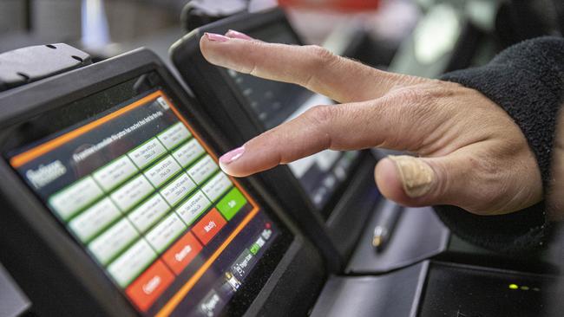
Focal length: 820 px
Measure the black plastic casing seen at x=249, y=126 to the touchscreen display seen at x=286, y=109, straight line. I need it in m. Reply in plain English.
My estimate is 0.072 meters.
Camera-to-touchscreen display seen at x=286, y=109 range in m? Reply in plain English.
I'd say 0.544 meters.
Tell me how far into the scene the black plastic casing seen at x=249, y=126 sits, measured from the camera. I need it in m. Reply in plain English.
I'd say 0.476 meters.
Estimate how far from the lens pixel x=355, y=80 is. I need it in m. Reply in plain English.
About 0.440 meters.
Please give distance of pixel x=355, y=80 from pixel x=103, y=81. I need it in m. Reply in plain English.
roughly 0.133 meters
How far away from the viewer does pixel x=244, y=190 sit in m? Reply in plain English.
Maybe 0.449 meters.
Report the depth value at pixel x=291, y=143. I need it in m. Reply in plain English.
It's 0.390 meters away.
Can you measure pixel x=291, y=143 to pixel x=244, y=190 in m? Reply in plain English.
I'd say 0.068 meters.
